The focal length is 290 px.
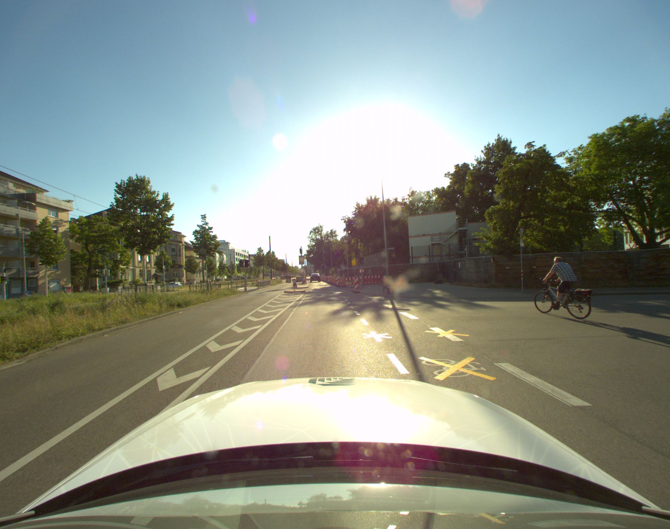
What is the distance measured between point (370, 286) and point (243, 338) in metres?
23.6

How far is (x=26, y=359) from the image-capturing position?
17.5 feet

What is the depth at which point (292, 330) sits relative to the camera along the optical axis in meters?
7.76

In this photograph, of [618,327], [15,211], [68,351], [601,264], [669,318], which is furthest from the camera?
[15,211]

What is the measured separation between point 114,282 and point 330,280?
4272 centimetres

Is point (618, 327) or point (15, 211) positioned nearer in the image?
point (618, 327)

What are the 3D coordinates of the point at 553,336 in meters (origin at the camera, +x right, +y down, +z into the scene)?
(4.76, 1.55, 6.33)

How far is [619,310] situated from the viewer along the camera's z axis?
31.4ft

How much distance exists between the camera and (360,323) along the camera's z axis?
853 centimetres

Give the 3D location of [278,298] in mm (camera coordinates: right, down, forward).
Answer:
(-3722, 2217, 18485)

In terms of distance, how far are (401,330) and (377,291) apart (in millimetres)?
16068

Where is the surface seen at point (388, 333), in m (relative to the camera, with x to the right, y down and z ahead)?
(1.31, 1.68, 7.03)

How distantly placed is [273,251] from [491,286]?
50.2m

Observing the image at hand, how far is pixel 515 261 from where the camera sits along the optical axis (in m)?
19.2

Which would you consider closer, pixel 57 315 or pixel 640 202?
pixel 57 315

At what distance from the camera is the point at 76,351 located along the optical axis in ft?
19.3

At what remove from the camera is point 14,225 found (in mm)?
38100

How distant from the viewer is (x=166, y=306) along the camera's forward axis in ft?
40.5

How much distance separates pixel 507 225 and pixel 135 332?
20973 mm

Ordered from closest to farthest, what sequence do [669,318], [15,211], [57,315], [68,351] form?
[68,351], [669,318], [57,315], [15,211]

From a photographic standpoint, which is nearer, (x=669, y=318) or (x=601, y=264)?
(x=669, y=318)

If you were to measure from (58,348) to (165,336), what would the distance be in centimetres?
205

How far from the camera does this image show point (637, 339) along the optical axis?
593 centimetres
